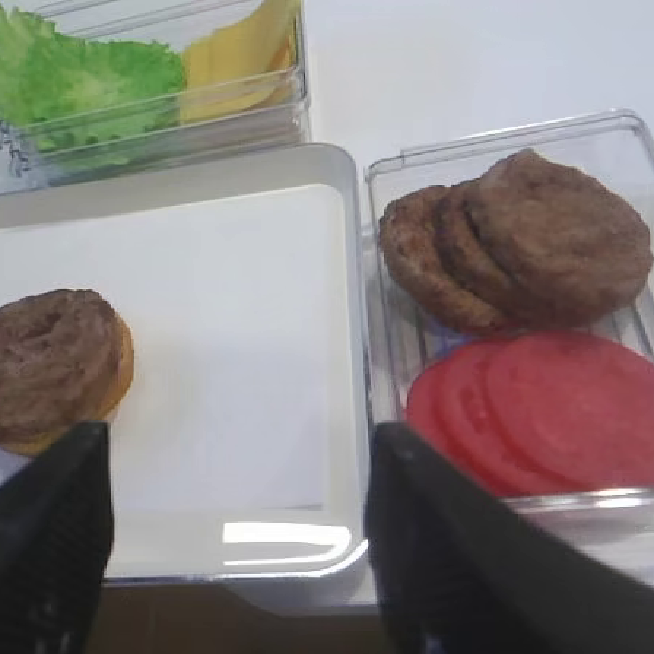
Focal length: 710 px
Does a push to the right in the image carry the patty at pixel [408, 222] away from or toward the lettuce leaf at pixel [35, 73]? away from
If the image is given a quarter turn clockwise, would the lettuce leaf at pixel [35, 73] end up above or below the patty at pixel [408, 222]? above
